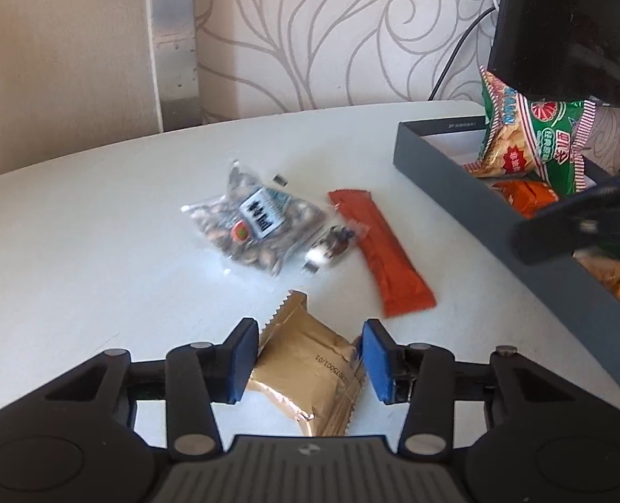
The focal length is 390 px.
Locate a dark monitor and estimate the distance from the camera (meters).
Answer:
[584, 9], 0.497 meters

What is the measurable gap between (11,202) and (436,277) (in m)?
0.358

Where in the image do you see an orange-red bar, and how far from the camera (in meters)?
[382,256], 0.229 meters

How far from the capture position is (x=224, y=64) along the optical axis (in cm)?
47.1

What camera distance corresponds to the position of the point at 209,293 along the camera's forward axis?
0.216m

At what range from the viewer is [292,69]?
512 millimetres

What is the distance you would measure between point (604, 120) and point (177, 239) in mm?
1211

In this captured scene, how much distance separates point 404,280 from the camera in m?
0.217

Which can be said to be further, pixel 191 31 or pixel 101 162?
pixel 191 31

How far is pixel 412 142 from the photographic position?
29.9 centimetres

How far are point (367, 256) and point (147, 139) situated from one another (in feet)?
0.883

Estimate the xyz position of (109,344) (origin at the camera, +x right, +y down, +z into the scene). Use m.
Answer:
(-0.106, 0.050, 0.184)

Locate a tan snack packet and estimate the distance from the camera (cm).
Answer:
(306, 369), 15.2 cm

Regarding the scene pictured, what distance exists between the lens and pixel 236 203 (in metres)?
0.231

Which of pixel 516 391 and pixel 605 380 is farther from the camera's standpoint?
pixel 605 380

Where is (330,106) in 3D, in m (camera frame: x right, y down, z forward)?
(0.031, -0.222, 0.571)

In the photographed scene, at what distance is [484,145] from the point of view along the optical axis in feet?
1.028

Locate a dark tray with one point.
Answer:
[541, 269]

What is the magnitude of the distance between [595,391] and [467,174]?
0.543 feet

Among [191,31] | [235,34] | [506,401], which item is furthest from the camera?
[235,34]

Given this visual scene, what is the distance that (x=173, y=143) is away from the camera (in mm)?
360
